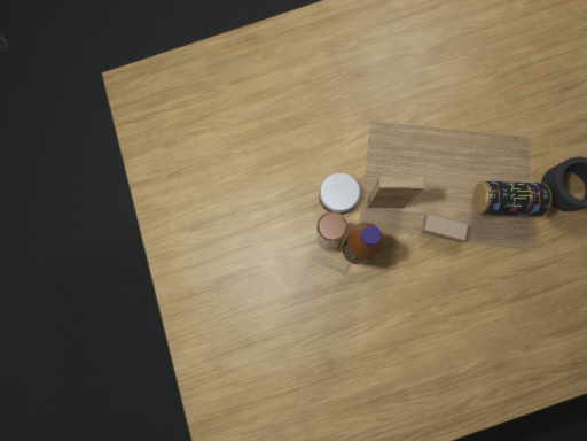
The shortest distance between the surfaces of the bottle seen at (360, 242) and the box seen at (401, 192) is 6.0 cm.
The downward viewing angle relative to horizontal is 78 degrees.
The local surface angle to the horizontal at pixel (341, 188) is 0 degrees.
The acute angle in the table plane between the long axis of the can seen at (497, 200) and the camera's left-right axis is 3 degrees.
